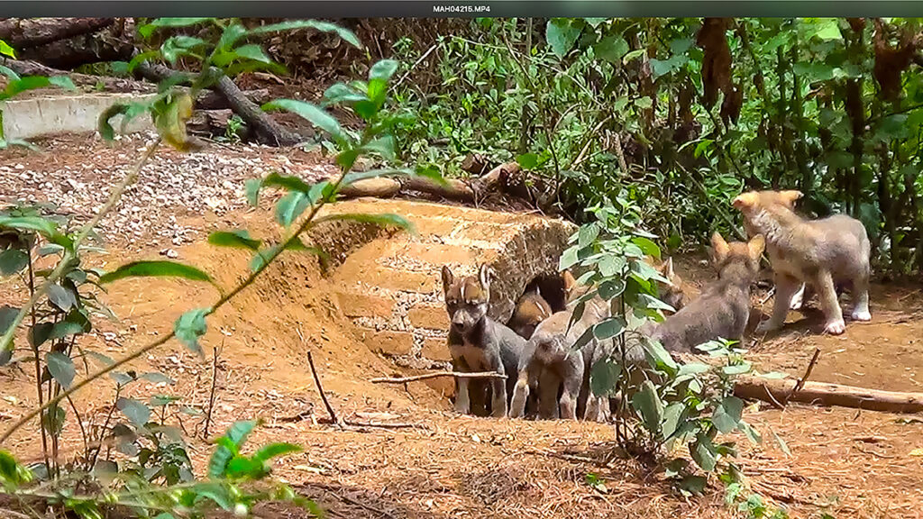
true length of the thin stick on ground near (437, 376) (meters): 0.3
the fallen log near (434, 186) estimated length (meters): 0.4
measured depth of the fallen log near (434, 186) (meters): 3.4
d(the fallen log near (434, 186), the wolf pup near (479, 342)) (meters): 0.6
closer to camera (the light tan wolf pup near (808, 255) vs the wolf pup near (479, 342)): light tan wolf pup
